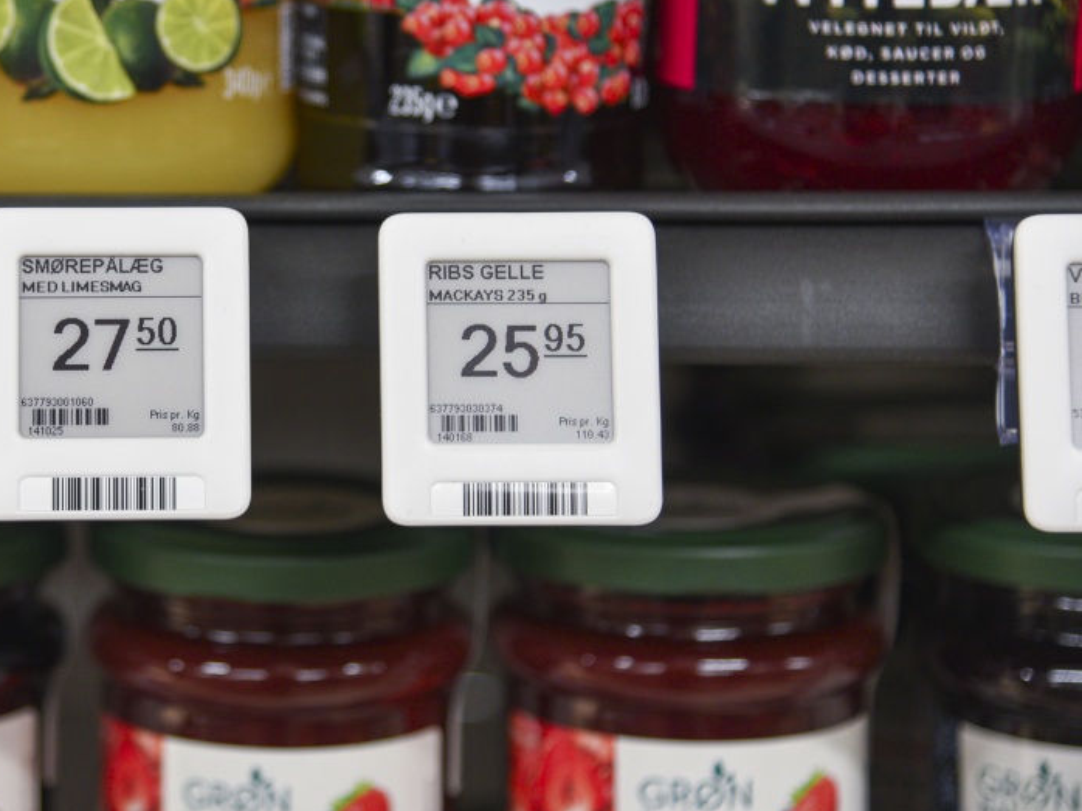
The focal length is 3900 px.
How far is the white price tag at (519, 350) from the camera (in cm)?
60.8
